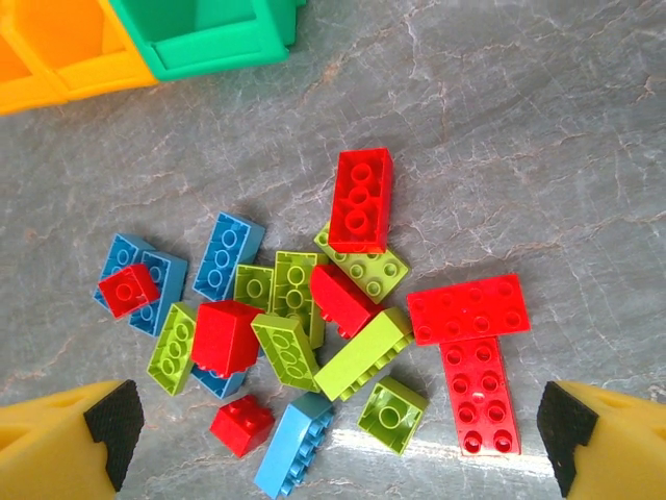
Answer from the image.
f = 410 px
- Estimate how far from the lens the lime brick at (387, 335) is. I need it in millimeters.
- about 237 millimeters
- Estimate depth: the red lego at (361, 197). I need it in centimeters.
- about 25.7 centimeters
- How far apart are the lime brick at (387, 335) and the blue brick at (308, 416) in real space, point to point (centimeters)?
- about 7.6 centimeters
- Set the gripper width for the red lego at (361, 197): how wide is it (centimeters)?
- about 3.5 centimeters
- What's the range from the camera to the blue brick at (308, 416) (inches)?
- about 10.2 inches
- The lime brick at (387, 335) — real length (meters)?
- about 0.068 meters
